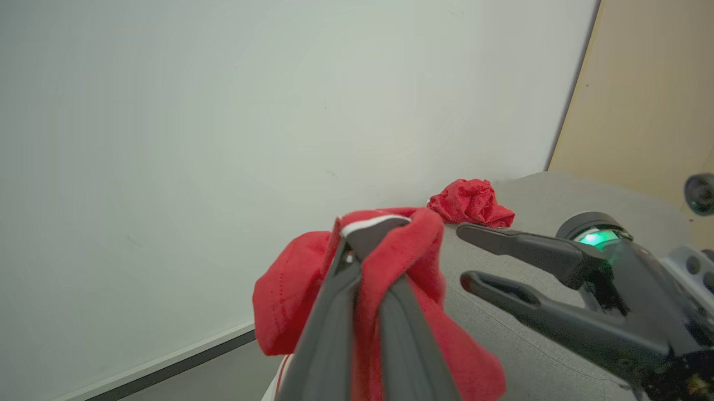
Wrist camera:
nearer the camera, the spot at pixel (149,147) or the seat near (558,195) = spot at pixel (149,147)
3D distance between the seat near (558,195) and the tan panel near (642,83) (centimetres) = 81
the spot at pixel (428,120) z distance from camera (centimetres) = 84
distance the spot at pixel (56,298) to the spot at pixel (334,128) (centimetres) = 62
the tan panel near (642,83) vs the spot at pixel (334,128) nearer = spot at pixel (334,128)
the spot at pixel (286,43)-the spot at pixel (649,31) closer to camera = spot at pixel (286,43)
